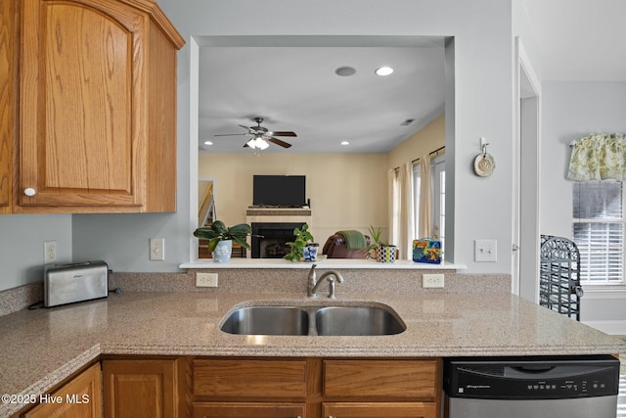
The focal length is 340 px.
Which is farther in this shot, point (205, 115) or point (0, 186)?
point (205, 115)

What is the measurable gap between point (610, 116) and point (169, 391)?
14.9 feet

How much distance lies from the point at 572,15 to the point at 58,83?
3091mm

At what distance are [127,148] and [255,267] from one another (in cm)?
81

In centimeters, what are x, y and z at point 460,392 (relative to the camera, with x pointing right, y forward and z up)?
(49, 112, -61)

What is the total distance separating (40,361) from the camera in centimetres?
97

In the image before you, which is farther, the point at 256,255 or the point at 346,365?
the point at 256,255

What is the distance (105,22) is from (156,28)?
245 millimetres

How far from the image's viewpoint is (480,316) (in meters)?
1.41

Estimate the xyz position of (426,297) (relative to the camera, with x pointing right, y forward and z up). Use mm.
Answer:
(576, 1703, -445)

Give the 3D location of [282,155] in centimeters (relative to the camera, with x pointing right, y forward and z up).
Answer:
(-65, 713, 114)

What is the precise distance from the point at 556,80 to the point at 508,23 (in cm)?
229

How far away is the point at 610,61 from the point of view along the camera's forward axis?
3.06 metres

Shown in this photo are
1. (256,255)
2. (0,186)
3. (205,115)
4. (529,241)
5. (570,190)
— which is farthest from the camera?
(256,255)

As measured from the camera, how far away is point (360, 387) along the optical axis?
1141 mm

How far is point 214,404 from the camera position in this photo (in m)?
1.15

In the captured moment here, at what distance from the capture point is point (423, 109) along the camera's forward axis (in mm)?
3928

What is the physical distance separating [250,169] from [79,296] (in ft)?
18.9

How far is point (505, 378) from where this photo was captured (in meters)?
1.12

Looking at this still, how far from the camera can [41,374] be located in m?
0.90

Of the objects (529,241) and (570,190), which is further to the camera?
(570,190)

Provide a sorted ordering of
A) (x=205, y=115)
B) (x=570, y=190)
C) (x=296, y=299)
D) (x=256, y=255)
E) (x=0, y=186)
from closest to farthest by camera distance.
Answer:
1. (x=0, y=186)
2. (x=296, y=299)
3. (x=570, y=190)
4. (x=205, y=115)
5. (x=256, y=255)

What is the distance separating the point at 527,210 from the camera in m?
2.63
